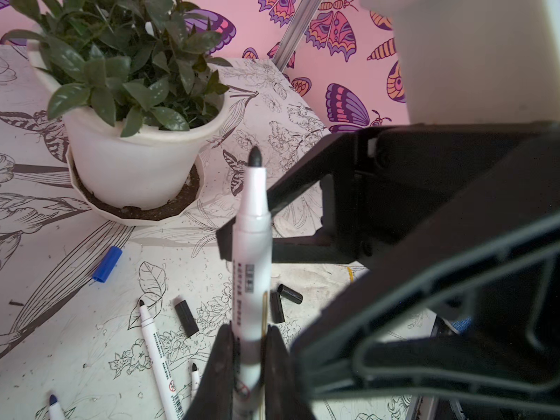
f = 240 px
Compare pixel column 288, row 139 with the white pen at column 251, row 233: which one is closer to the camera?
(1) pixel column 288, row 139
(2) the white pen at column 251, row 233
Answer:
2
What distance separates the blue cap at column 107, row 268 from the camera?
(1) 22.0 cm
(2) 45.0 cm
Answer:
1
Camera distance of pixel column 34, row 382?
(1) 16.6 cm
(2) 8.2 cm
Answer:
1
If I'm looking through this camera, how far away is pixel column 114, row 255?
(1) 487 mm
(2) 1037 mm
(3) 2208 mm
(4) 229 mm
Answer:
4
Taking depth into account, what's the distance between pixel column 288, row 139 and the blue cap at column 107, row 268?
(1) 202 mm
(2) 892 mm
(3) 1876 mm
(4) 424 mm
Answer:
4
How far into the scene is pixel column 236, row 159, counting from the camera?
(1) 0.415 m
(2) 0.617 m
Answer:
1
